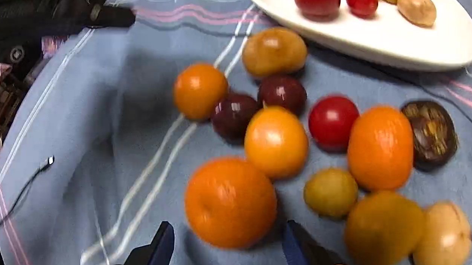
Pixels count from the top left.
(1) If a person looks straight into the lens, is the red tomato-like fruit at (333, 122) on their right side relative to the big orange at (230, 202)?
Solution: No
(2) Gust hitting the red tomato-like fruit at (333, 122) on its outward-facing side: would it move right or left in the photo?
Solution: Left
